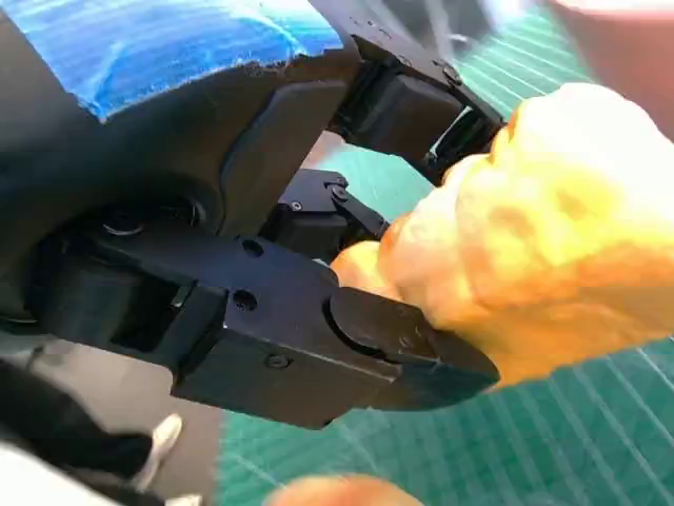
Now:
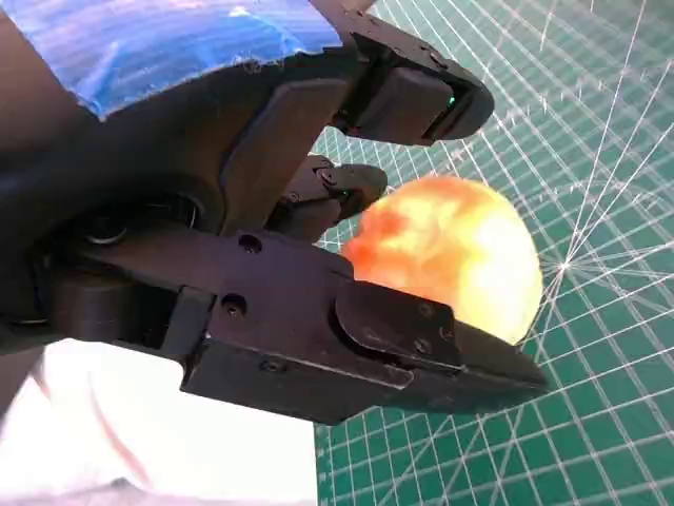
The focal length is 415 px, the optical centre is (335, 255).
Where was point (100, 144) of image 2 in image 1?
on the gripper
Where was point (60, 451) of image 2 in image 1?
out of view
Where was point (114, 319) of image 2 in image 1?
on the gripper
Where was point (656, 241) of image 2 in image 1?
out of view
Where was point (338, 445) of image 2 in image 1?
out of view
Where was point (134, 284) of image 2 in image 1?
on the gripper
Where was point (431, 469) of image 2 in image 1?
out of view
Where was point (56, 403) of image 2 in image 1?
out of view
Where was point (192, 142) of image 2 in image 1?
on the gripper
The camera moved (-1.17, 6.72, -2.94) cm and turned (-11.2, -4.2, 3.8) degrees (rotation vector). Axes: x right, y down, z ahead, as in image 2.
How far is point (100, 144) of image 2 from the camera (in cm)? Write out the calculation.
Match in image 1: it moves with the camera, so can't triangulate
Depth by eye ≈ 5.2 cm
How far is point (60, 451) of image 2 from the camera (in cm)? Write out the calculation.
Match in image 1: out of view, so can't triangulate
Depth by eye ≈ 39.1 cm
